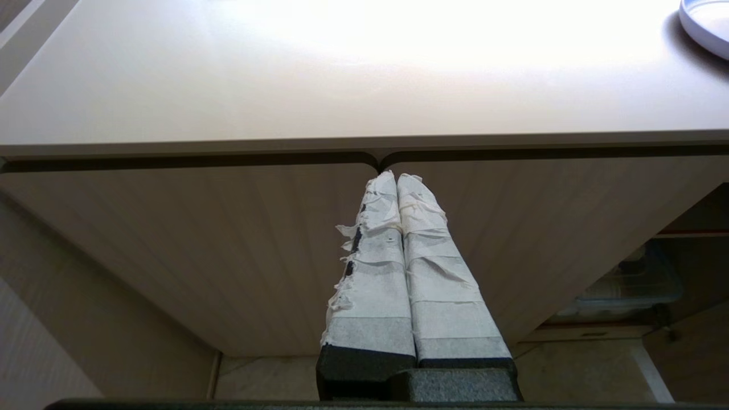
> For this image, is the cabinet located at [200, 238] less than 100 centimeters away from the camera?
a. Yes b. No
a
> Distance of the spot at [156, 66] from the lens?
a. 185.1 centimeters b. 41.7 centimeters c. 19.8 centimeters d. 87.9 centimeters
b
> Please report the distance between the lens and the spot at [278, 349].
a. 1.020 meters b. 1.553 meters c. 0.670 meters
a
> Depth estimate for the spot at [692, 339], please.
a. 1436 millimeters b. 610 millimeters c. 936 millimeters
c
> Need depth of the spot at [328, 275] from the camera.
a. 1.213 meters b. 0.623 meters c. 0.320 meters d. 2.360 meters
b
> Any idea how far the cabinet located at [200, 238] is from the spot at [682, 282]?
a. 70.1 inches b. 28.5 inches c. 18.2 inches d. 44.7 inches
d
